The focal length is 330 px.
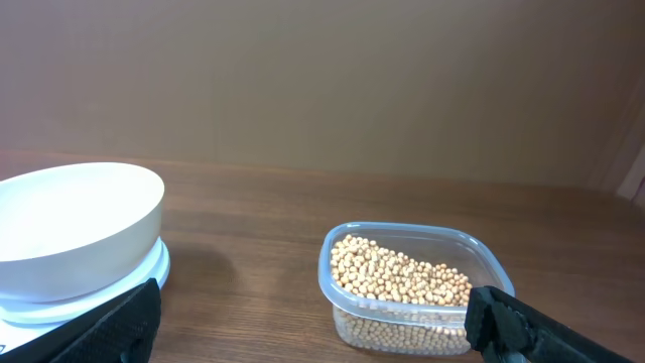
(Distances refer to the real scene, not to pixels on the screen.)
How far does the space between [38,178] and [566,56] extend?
0.75 meters

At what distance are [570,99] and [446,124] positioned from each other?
0.688ft

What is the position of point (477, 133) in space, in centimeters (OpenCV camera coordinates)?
(28.8, -8.6, 59.2)

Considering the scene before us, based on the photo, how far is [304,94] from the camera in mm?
575

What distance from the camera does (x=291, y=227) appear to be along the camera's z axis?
0.46 m

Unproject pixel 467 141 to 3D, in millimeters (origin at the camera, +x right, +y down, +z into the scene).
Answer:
(272, -72, 600)

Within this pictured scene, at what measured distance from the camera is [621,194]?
61.0 centimetres

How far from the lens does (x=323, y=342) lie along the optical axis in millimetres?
294

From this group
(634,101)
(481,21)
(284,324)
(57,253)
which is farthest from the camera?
(634,101)

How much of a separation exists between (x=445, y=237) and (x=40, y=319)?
1.193 feet

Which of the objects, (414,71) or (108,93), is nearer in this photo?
(414,71)

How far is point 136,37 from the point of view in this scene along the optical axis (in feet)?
1.79

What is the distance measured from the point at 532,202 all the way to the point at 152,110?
70.0 cm

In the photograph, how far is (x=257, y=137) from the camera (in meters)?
0.62

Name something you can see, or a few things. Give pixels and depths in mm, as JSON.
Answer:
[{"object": "plain tan wall", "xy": [323, 70], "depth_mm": 556}]

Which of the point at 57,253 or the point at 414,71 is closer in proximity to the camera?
the point at 57,253

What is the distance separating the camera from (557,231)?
483mm

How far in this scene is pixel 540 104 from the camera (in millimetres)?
563
